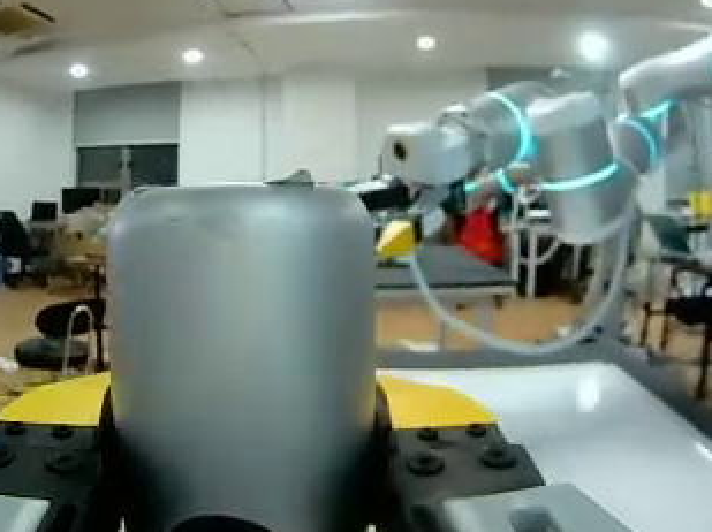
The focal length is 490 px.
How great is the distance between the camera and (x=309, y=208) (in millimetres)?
78

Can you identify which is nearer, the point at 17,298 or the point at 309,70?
the point at 17,298

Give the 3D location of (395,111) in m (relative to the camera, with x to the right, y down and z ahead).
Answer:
(0.444, -1.597, 4.961)

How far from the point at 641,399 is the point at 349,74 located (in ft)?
16.194

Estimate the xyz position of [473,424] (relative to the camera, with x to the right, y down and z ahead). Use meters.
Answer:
(0.023, 0.030, 0.088)

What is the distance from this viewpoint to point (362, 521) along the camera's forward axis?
0.291 ft

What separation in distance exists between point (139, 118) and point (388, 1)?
3.263 metres

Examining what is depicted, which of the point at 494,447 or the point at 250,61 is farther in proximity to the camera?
the point at 250,61

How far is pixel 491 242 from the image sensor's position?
4375 mm

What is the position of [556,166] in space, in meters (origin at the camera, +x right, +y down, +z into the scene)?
(0.243, -0.106, 0.542)

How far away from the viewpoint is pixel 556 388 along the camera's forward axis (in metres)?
0.637

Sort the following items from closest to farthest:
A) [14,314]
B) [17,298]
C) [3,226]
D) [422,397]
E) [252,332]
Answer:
[252,332] → [422,397] → [14,314] → [17,298] → [3,226]

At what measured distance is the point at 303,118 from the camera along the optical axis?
4.999m

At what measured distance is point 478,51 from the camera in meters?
4.621

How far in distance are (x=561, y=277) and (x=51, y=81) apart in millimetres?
6001

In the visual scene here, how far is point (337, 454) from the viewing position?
0.081 m

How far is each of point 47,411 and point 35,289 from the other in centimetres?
525.1

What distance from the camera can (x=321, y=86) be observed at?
4.940 metres

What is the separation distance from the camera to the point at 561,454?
45.5cm

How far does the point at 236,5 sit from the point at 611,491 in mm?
3939

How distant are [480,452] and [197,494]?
4.8cm

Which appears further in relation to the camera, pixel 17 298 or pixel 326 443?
pixel 17 298

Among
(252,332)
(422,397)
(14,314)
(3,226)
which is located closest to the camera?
(252,332)
